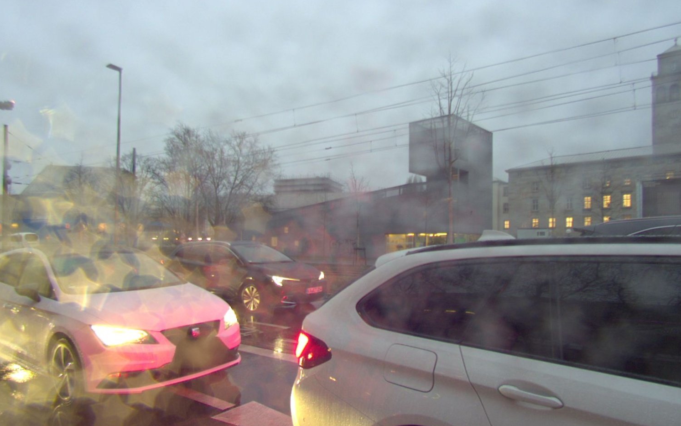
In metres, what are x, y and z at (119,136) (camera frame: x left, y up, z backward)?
(9.51, 3.17, -19.29)

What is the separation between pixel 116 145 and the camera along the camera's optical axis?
62.9 ft

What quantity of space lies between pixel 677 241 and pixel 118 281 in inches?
231

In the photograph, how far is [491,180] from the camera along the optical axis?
49934mm

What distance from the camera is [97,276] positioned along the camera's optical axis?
5804mm

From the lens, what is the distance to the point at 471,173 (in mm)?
46370

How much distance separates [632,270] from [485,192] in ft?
161

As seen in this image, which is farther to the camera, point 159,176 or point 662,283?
point 159,176

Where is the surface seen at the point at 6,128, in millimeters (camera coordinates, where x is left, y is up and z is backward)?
(24743, 6066, -32884)

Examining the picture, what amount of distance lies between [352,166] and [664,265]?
81.4ft

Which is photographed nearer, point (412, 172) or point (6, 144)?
point (6, 144)

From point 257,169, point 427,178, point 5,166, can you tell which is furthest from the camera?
point 257,169

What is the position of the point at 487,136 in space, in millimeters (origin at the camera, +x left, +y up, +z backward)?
(-15599, 7831, -49581)

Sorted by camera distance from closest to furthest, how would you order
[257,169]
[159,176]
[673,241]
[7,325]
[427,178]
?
[673,241]
[7,325]
[427,178]
[159,176]
[257,169]

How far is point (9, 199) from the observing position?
1147 inches

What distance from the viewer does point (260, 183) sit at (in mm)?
79551

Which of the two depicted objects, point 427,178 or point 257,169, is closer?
point 427,178

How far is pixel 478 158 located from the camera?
47.6 metres

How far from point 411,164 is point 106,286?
41.7 metres

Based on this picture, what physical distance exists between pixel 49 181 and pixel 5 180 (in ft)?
10.1

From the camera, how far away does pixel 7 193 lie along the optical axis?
94.6ft

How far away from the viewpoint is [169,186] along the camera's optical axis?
64.9 meters

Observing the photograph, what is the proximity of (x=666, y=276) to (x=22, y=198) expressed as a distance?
35.7 metres
